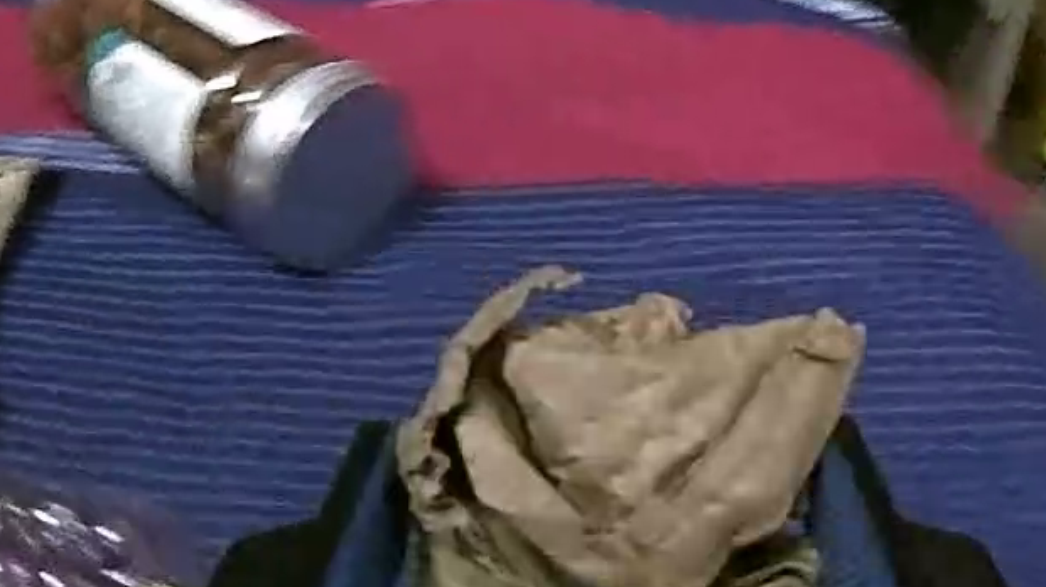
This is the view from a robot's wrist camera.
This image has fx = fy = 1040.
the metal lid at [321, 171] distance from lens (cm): 27.0
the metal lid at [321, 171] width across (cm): 5.6
